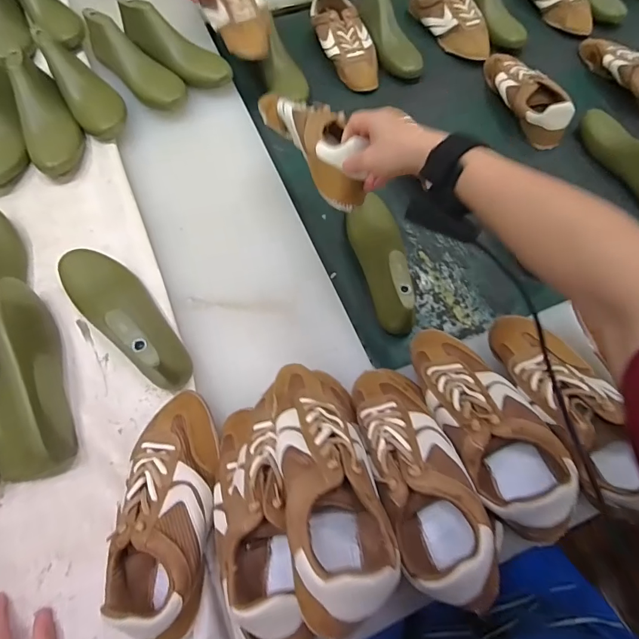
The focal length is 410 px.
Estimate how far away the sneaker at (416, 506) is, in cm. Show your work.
Edge pixels: (392, 369), (468, 609)
Real span across the line of sight: about 25.2 cm
Span in pixels = sqrt((468 - 392)^2 + (609 - 369)^2) = 252 px
Depth = focal length * real span / span in pixels = 410 * 25.2 / 252 = 41.0 cm
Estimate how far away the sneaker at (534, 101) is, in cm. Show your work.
Edge pixels: (493, 53), (559, 143)
Real span across the line of sight: about 20.7 cm
Span in pixels = sqrt((559 - 493)^2 + (143 - 53)^2) = 112 px
Depth = focal length * real span / span in pixels = 410 * 20.7 / 112 = 75.8 cm
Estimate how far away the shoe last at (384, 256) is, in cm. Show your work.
Edge pixels: (362, 203), (410, 332)
Real span across the line of sight: about 20.4 cm
Span in pixels = sqrt((410 - 362)^2 + (332 - 203)^2) = 138 px
Depth = focal length * real span / span in pixels = 410 * 20.4 / 138 = 60.6 cm
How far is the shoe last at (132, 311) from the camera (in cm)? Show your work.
Edge pixels: (63, 254), (191, 376)
Real span across the line of sight: about 22.5 cm
Span in pixels = sqrt((191 - 63)^2 + (376 - 254)^2) = 177 px
Depth = focal length * real span / span in pixels = 410 * 22.5 / 177 = 52.1 cm
